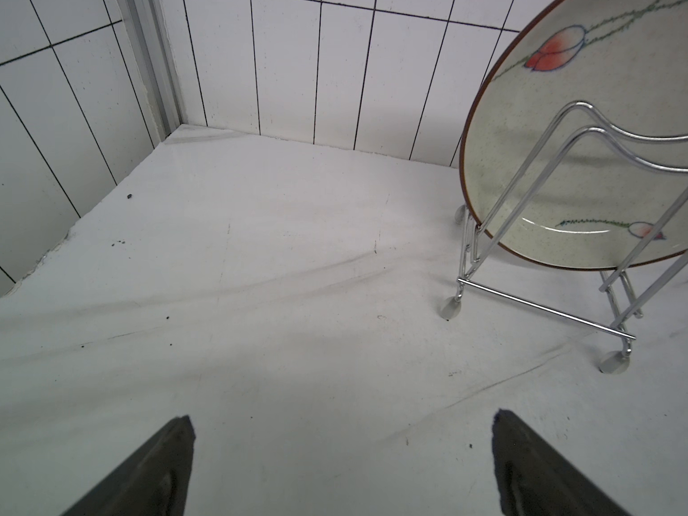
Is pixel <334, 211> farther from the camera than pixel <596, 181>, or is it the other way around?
pixel <334, 211>
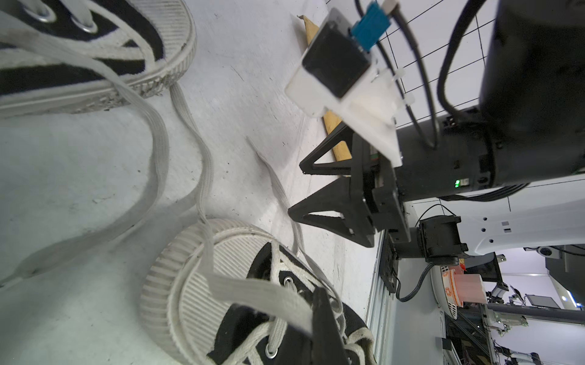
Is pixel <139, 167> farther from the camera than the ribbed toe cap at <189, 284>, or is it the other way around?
pixel <139, 167>
